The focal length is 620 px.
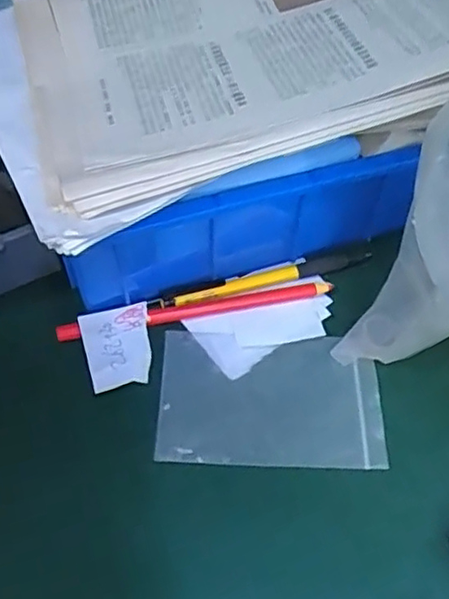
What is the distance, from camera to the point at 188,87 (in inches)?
13.63

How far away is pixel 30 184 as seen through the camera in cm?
33.0

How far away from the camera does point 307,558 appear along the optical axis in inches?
12.51

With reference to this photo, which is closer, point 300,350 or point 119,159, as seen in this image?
point 119,159

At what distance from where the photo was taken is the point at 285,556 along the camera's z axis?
1.046 feet

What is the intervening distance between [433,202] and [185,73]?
0.167 metres

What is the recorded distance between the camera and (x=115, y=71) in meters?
0.364

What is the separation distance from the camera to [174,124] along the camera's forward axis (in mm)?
328

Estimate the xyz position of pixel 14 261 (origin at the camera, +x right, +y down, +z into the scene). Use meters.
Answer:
(-0.125, -0.023, 0.373)

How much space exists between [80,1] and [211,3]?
0.309 feet

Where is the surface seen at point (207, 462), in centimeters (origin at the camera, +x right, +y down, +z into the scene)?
(-0.9, 8.7, 33.6)

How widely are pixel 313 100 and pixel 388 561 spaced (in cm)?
23.8

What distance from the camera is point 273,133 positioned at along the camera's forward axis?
312 millimetres

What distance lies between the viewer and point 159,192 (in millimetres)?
309

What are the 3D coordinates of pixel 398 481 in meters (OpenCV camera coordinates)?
(0.093, 0.097, 0.335)

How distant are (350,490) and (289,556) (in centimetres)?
4.6

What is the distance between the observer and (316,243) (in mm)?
405

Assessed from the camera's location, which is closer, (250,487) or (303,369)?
(250,487)

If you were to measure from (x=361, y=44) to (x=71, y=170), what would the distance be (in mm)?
176

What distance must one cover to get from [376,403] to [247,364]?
78 millimetres

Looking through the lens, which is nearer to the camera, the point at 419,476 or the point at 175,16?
the point at 419,476
